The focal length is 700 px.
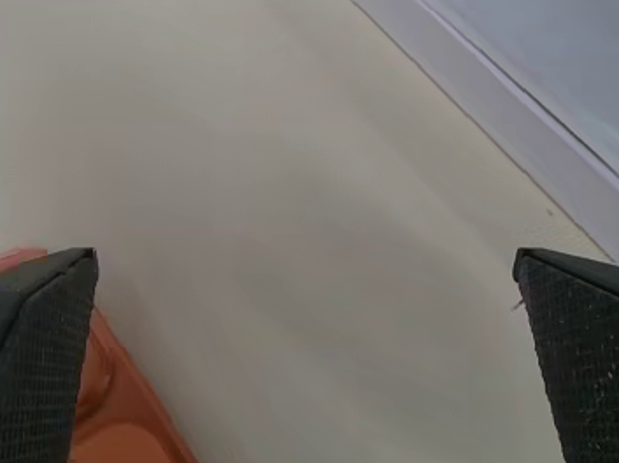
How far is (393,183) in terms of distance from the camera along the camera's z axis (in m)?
0.185

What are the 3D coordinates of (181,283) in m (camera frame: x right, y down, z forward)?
(-0.031, 0.012, 0.165)

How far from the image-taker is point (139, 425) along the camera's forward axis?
136 millimetres

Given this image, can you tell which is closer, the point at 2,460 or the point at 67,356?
the point at 2,460

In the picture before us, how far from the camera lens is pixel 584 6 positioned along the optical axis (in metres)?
0.221

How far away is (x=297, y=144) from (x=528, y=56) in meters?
0.074

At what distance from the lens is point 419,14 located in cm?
20.3

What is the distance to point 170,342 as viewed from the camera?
0.512 ft

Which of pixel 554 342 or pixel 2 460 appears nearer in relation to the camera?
pixel 2 460

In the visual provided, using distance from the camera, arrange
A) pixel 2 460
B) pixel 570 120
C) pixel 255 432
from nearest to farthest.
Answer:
pixel 2 460, pixel 255 432, pixel 570 120

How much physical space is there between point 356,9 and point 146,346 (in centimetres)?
12.7

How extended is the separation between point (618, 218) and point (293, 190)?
0.261ft

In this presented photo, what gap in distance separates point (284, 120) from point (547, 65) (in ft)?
0.258

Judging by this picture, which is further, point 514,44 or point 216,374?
point 514,44

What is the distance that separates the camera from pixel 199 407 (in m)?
0.148

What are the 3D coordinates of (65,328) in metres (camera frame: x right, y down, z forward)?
(-0.032, 0.013, 0.088)

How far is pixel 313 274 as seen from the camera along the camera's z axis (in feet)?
0.552

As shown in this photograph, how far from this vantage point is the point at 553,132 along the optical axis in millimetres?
183

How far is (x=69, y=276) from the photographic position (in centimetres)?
9.1

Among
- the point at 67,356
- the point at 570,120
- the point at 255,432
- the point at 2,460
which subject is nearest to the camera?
the point at 2,460

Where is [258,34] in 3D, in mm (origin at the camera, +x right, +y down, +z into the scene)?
(-16, -61, 212)

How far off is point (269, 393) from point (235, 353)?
0.47 inches

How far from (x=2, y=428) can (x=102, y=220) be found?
0.372 feet
